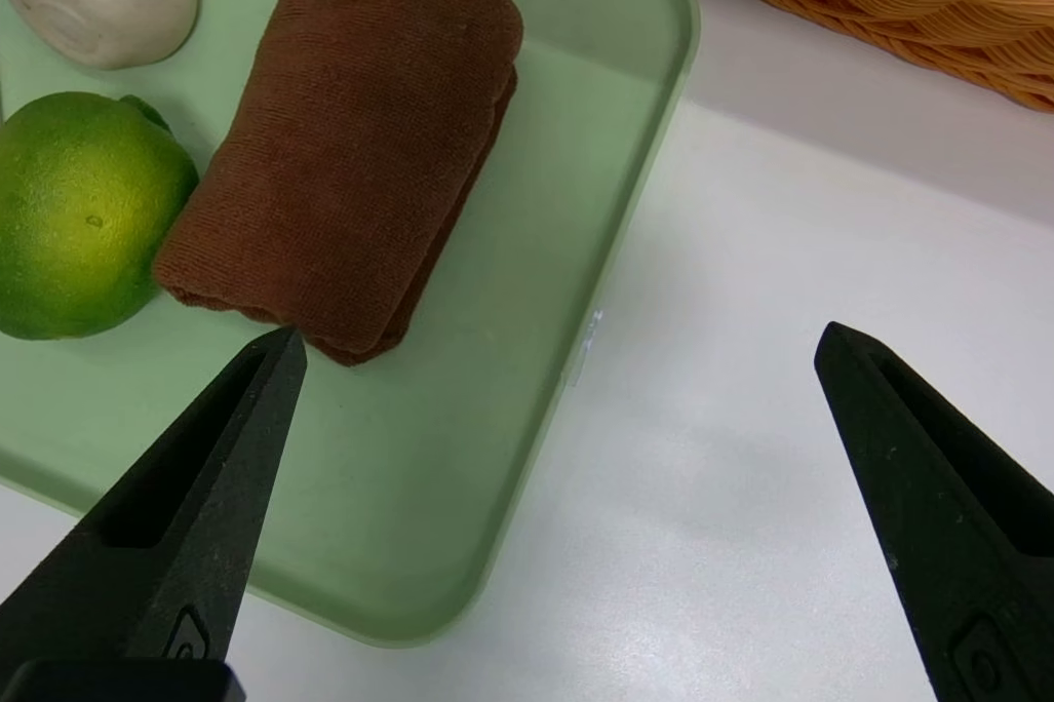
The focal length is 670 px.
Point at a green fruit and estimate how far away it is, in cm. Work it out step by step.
Pixel: (82, 178)
Opposite edges: (22, 337), (112, 100)
Size in the image = sqrt((112 - 22)^2 + (337 - 100)^2) = 254 px
True size ≈ 8.0 cm
Depth = focal length * true size / size in the image = 670 * 8.0 / 254 = 21.1 cm
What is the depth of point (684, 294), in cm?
24.6
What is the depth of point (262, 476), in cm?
9.9
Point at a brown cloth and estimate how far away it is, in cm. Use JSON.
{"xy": [311, 232], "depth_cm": 19.5}
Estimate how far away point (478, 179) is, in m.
0.25
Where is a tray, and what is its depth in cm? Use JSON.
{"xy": [416, 432], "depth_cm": 24.6}
